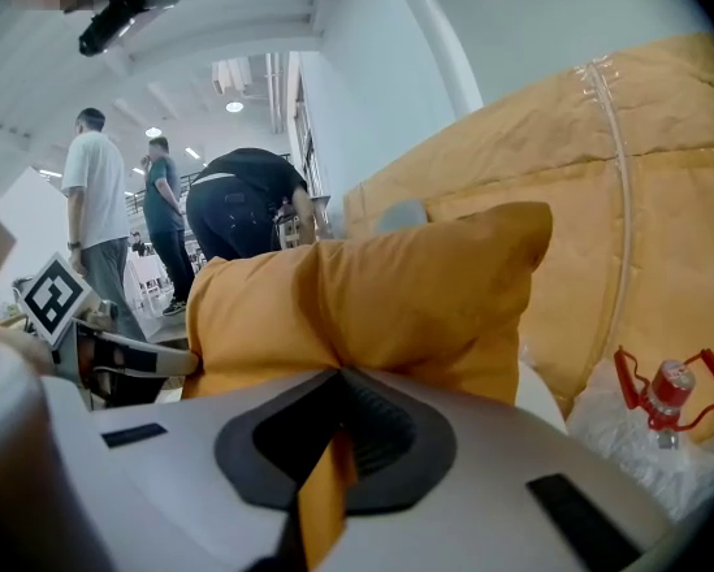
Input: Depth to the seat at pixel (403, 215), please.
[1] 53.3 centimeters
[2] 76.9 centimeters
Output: [2] 76.9 centimeters
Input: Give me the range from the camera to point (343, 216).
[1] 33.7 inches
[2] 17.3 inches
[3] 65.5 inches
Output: [3] 65.5 inches
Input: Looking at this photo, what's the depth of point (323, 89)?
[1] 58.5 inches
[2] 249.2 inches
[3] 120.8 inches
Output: [1] 58.5 inches
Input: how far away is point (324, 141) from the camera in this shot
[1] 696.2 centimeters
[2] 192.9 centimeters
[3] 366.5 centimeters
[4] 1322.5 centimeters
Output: [2] 192.9 centimeters
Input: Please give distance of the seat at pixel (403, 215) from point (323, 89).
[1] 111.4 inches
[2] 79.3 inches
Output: [2] 79.3 inches
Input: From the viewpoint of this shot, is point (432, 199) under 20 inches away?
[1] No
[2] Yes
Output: [1] No
